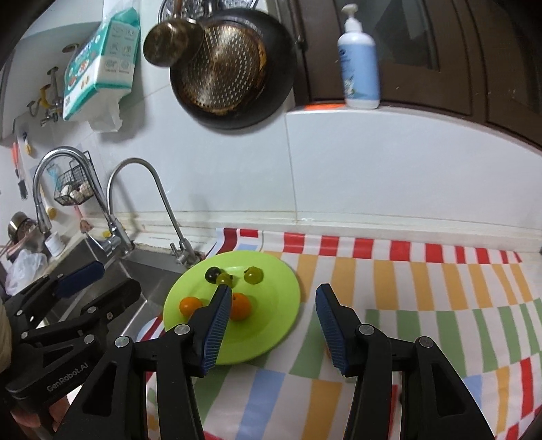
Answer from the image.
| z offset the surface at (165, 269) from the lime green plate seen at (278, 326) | 19 centimeters |
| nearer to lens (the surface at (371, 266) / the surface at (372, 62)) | The surface at (372, 62) |
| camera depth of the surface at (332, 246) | 38 centimeters |
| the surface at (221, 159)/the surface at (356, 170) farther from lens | The surface at (221, 159) |
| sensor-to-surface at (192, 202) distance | 47 centimeters |
